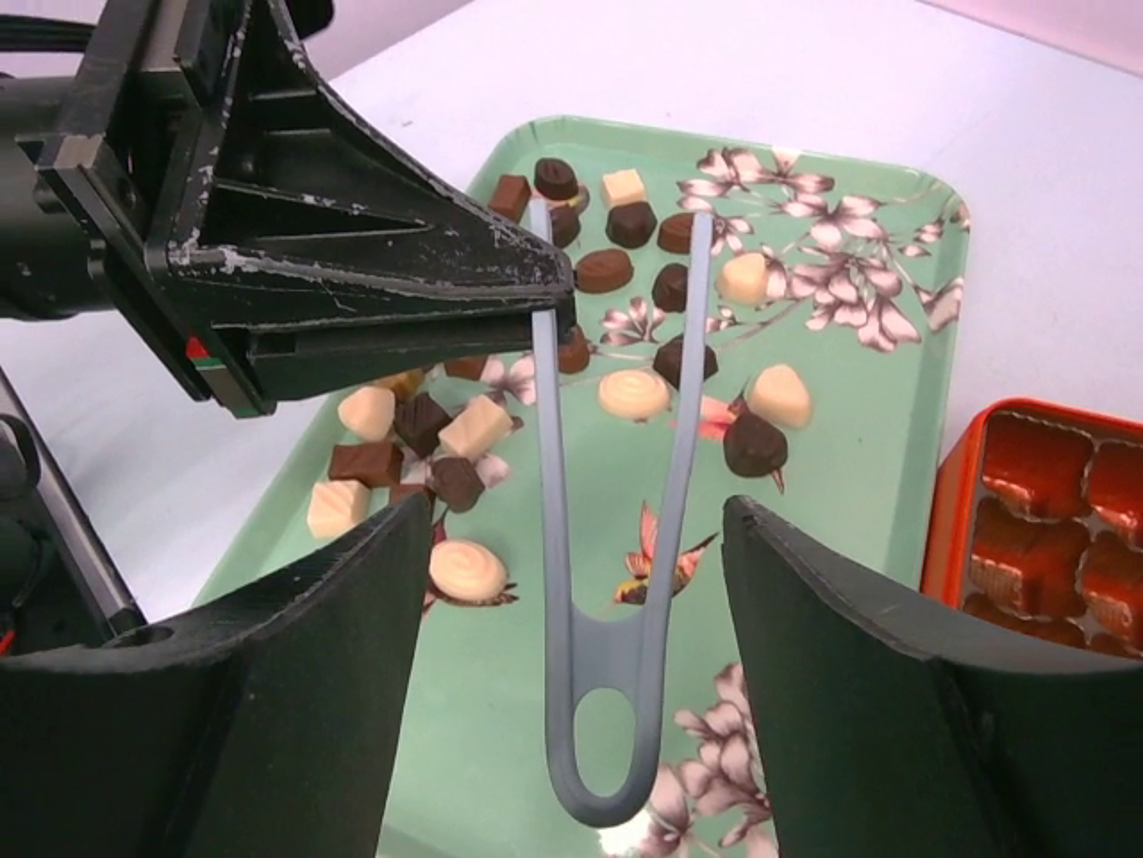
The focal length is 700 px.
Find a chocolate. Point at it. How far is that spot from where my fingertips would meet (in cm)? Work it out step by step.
Where the fingertips would meet: pixel (573, 512), depth ≈ 14.9 cm
Chocolate: pixel (633, 222), depth ≈ 43.1 cm
Forward = object depth - fingertip depth = 43.1 - 14.9 = 28.2 cm
Right of the fingertips ≈ 3.4 cm
Down from the fingertips ≈ -14.7 cm
Total distance = √(forward² + right² + down²) = √(28.2² + 3.4² + (-14.7)²) = 32.0 cm
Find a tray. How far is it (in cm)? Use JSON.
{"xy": [863, 240], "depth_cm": 42.3}
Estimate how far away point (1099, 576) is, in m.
0.291
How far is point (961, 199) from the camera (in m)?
0.412
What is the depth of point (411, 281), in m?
0.153
